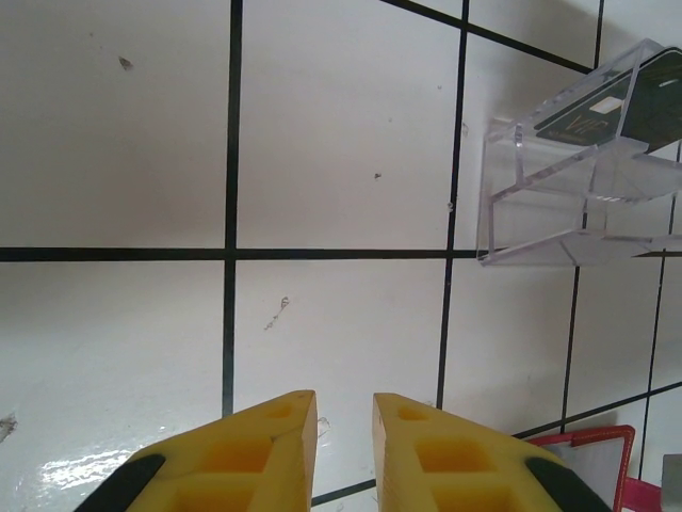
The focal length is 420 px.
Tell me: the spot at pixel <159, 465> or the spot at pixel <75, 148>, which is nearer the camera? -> spot at pixel <159, 465>
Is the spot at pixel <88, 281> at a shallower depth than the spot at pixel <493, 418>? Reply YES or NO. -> YES
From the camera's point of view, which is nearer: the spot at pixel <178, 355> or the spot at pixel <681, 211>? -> spot at pixel <178, 355>
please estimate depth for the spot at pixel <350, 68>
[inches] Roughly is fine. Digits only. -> 6
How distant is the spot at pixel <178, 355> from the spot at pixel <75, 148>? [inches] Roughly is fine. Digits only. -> 3
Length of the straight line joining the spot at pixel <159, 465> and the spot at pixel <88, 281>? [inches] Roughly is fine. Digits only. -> 3
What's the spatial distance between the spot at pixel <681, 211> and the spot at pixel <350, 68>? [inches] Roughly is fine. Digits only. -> 11
